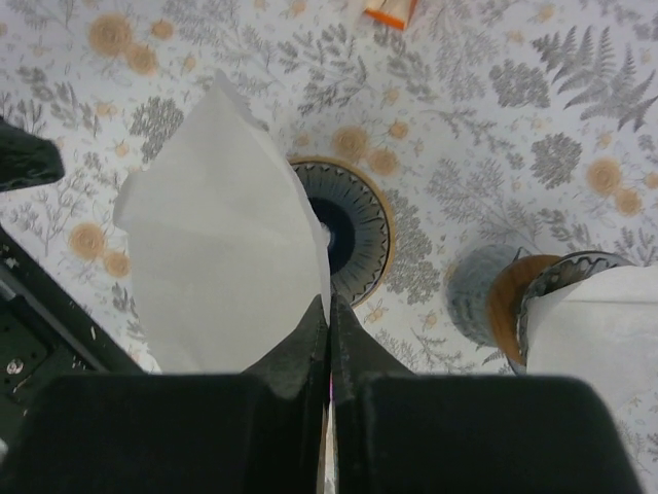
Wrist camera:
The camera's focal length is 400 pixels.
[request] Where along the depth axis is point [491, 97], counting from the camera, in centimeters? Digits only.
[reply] 44.2
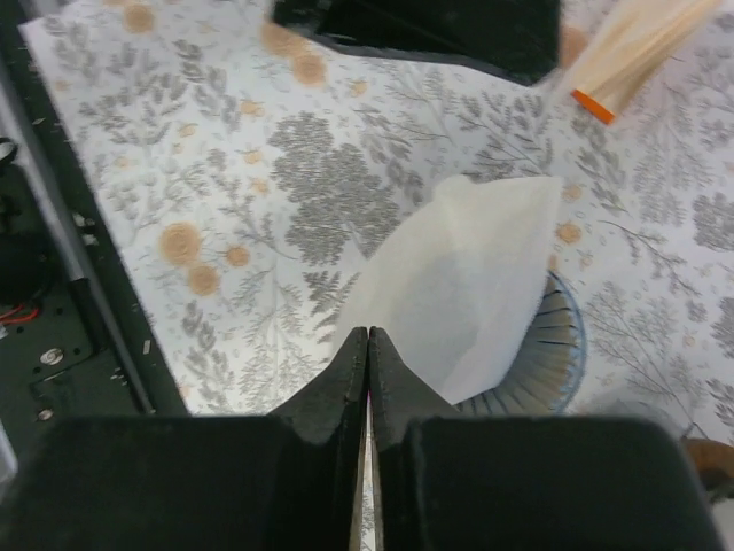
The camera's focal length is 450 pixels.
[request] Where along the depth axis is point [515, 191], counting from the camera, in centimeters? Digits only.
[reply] 19.4
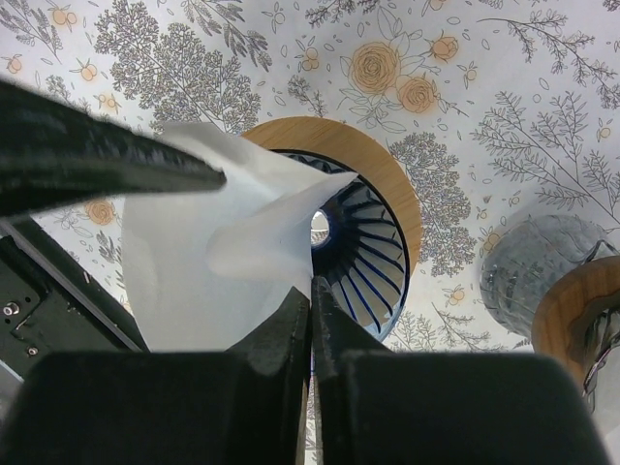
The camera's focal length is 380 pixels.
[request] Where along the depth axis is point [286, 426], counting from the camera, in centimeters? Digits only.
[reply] 5.7
